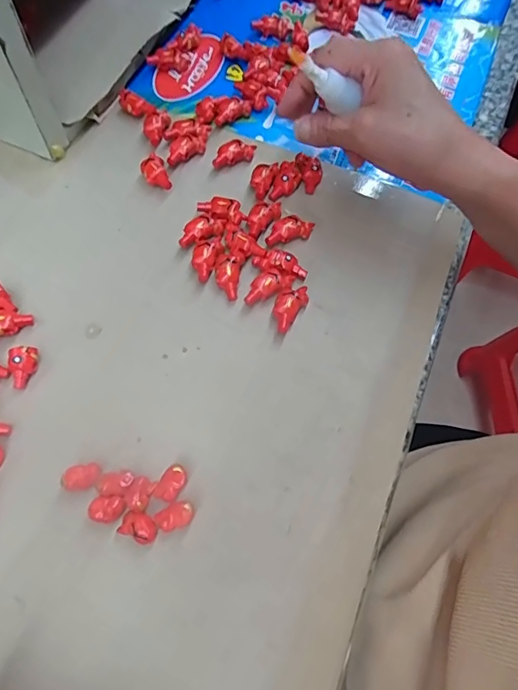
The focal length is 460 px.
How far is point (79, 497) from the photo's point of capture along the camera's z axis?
26.8 cm

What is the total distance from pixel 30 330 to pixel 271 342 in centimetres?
16.1

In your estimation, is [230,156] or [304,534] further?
[230,156]

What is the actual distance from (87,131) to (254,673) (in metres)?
0.405

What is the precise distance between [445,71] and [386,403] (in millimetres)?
337

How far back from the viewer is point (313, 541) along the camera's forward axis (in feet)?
0.862

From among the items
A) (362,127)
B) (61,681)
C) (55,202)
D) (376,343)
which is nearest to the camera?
(61,681)

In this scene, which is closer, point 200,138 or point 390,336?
point 390,336

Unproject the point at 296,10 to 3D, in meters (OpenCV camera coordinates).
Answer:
(0.038, -0.339, 0.468)

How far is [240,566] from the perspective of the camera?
0.255 m

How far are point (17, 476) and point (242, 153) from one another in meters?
0.281

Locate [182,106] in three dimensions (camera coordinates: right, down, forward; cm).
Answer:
(-6.7, -20.9, 40.5)

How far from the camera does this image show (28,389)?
29.1 centimetres

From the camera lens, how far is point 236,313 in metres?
0.318

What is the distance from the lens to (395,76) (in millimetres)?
275

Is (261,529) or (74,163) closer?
(261,529)

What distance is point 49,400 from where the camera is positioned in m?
0.287

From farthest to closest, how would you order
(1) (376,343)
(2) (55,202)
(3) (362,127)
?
1. (2) (55,202)
2. (1) (376,343)
3. (3) (362,127)

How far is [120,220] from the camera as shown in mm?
347

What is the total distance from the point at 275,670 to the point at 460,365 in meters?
1.002

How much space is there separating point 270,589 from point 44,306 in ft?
0.753

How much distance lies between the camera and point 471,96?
0.420 meters

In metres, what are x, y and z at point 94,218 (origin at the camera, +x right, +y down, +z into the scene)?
(-0.124, -0.096, 0.349)
